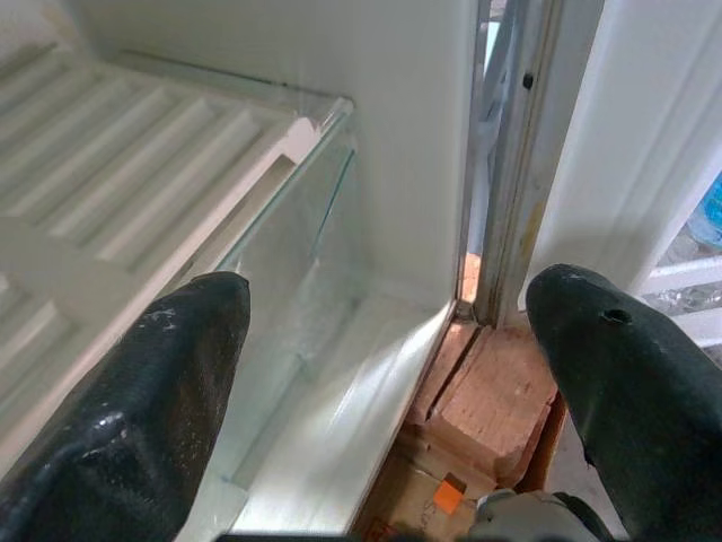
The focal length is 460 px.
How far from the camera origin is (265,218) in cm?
25.6

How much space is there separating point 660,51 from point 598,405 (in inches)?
8.55

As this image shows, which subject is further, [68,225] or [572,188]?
[572,188]

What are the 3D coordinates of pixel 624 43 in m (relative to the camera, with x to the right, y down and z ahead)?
(0.126, -0.110, 0.222)

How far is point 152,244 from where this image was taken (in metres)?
0.20

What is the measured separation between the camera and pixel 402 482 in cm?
58.8

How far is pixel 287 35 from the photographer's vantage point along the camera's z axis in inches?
11.46

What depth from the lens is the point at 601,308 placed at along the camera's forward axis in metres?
0.08

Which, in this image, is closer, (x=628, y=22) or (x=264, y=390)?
(x=628, y=22)

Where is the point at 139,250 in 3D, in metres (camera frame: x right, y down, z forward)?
(-0.098, -0.009, 0.202)

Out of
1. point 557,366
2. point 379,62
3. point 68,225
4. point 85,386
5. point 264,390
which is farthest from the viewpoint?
point 264,390

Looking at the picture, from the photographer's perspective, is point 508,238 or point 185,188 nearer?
point 185,188

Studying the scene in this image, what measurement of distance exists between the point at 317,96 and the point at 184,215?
14.1 cm

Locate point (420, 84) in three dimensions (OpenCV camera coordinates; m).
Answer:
(0.034, -0.114, 0.281)

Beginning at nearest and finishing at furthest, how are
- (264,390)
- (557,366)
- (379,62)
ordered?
(557,366) < (379,62) < (264,390)

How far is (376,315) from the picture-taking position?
0.45 meters

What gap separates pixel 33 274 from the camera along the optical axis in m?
0.20

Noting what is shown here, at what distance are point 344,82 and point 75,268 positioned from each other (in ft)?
0.64

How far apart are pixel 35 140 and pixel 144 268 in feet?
0.43

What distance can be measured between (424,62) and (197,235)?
0.536 ft

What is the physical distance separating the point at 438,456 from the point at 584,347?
0.56 m

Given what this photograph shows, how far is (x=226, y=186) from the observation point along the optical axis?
0.737 feet

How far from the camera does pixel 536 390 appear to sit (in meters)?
0.47
